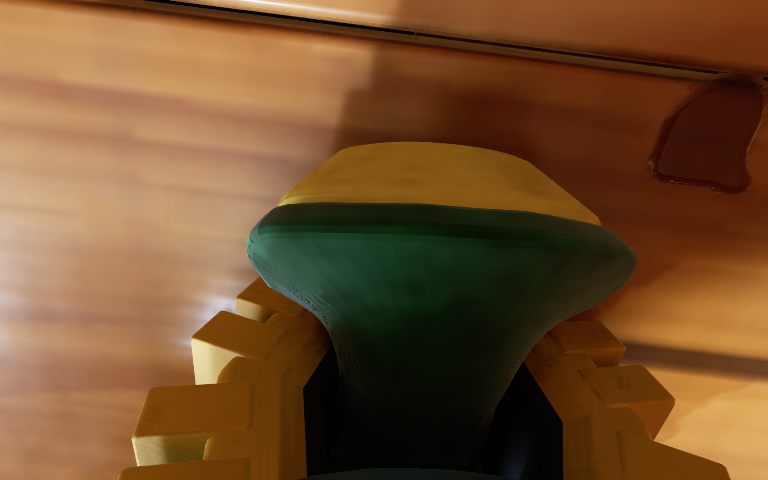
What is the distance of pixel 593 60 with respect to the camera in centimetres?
11.4

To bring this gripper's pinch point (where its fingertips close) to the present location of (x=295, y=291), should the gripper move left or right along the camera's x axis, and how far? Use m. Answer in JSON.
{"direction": "left", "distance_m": 0.023}

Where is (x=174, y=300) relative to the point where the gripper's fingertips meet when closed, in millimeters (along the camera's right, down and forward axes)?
(-69, -5, 14)

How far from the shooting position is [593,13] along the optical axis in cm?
9.1

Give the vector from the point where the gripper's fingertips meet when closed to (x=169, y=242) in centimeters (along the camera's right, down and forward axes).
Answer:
(-6.6, -2.2, 0.5)

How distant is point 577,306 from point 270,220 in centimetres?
5.4

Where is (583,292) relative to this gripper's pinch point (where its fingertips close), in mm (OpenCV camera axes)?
(25, -14, -42)

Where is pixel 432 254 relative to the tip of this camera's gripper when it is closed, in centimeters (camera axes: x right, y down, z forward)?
(-0.2, -2.1, -5.6)

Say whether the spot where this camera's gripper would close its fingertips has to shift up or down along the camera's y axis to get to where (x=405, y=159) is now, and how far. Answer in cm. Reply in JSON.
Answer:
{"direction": "up", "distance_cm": 3.6}

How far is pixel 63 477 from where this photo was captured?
17.2cm

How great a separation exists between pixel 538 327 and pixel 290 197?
0.151 feet

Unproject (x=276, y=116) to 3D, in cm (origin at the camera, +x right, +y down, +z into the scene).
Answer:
(-2.5, -2.9, 10.4)

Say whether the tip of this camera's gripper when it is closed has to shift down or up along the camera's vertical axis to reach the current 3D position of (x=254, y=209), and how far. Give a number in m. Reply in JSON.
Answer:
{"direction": "up", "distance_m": 0.031}

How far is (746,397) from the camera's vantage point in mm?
136

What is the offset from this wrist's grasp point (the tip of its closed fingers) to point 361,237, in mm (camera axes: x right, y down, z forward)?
(-11, -23, -55)

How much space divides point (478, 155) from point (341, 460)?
6.5 cm

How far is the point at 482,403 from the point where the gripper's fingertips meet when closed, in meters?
0.042

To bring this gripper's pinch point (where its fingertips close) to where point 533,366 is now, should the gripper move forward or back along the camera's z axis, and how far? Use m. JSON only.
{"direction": "back", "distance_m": 0.030}

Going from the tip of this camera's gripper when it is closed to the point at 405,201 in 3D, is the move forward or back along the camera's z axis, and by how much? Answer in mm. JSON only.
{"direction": "back", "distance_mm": 50}

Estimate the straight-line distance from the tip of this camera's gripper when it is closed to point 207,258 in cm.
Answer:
6.0
